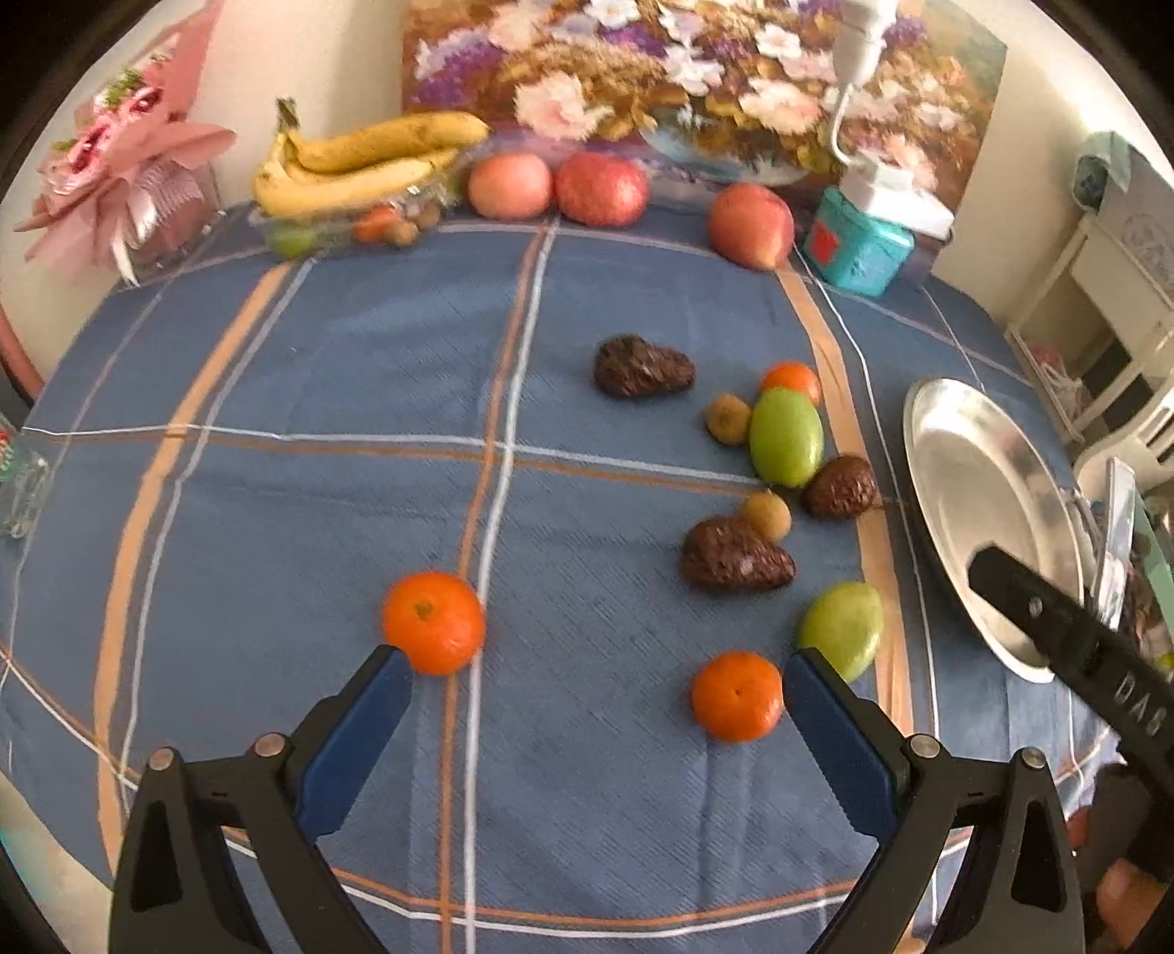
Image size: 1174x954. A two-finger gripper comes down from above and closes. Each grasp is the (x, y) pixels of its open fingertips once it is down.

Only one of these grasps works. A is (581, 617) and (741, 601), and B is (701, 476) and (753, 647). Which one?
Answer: B

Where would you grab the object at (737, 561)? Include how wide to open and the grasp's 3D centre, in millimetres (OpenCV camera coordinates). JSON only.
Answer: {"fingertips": [[718, 484], [746, 618]], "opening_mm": 66, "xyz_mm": [63, 14, 197]}

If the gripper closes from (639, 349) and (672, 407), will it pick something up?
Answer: Yes

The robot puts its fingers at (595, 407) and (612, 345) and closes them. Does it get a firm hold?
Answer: Yes

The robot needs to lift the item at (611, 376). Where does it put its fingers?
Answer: [[614, 332], [660, 432]]

